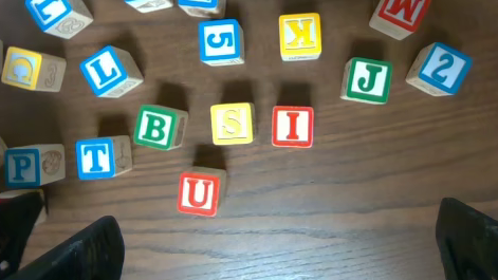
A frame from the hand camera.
Question: Is moving up or moving down in the wrist cam view what aims the gripper at the yellow-edged block at (298, 24)?
A: down
B: up
Answer: B

Question: Along the approach direction, how far is the yellow block at (233, 115) past the fingertips?
A: 6.3 inches
B: 3.6 inches
C: 2.1 inches
Answer: A

Question: Tell me whether the red-framed cube at (291, 117) is left or right of the end effector.
A: right
B: left
Answer: A

Question: Does the yellow block at (233, 115) lie left or right of the jaws?
A: right
B: left
Answer: B

